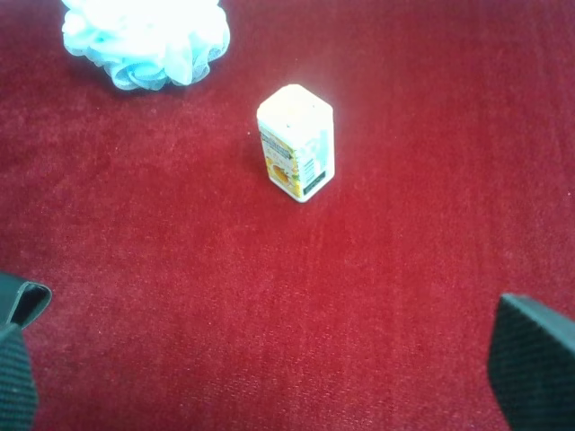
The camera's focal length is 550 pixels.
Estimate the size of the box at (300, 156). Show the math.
Actual size ≈ 8.9 cm
Endpoints: (290, 84), (307, 200)
Apparent size = √((307 - 290)² + (200 - 84)²) = 117 px
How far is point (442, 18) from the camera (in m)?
0.534
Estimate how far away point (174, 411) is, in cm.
35.7
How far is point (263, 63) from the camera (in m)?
0.521
